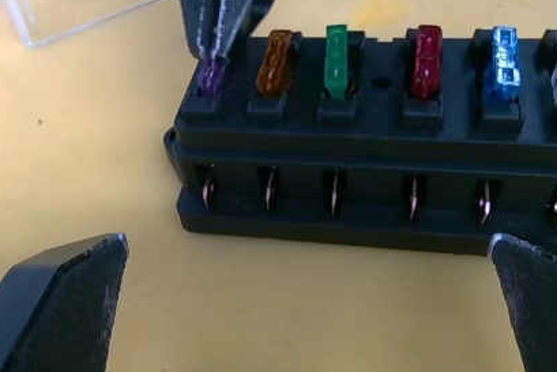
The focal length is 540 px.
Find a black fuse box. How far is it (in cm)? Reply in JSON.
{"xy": [380, 165], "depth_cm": 11.7}
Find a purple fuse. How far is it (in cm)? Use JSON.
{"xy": [213, 70], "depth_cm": 12.0}
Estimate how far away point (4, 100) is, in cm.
16.9
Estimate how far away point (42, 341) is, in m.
0.067
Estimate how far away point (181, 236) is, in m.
0.137
